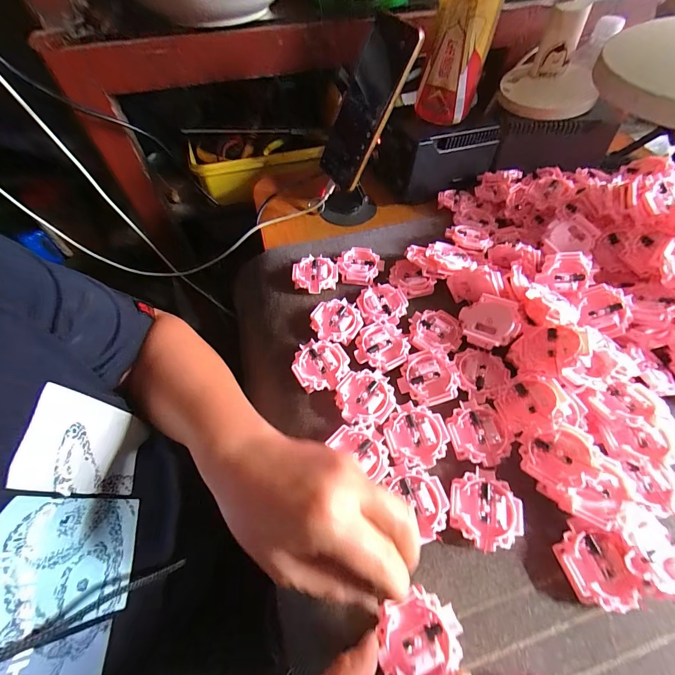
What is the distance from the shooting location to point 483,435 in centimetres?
28.8

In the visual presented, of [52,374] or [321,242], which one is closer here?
[52,374]

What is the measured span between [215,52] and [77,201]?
0.48m

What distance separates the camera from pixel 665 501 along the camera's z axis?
261 millimetres

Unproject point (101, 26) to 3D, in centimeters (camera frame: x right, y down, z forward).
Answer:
(-27.1, -35.6, 38.6)

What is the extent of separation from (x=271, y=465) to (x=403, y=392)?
15.3cm

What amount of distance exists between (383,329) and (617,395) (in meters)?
0.21

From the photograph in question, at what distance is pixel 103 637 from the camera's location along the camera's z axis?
0.808 ft

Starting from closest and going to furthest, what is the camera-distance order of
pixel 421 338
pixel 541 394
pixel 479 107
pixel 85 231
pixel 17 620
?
1. pixel 17 620
2. pixel 541 394
3. pixel 421 338
4. pixel 479 107
5. pixel 85 231

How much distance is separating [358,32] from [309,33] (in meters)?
0.07

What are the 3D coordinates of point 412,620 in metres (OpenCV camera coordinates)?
(0.049, 0.187, 0.223)

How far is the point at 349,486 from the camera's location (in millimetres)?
189

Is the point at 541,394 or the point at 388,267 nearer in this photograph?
the point at 541,394

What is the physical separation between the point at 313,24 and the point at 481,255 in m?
0.35

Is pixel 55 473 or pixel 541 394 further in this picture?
pixel 541 394

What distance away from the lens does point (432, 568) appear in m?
0.25

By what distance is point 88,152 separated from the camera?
17.69 inches

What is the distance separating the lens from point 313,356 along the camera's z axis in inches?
12.98

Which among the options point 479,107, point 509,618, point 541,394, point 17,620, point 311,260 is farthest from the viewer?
point 479,107

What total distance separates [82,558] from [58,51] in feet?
1.68

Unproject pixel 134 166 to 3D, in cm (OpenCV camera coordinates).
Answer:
(-29.2, -24.6, 48.3)

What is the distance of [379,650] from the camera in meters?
0.21

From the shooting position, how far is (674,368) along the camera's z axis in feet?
1.08
